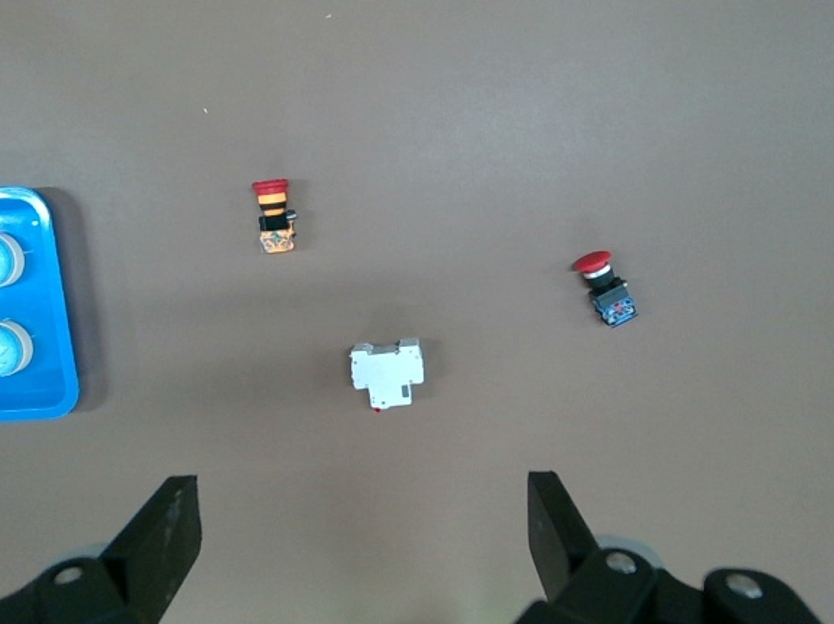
The true width of the white block at (386, 373) is 0.080 m.
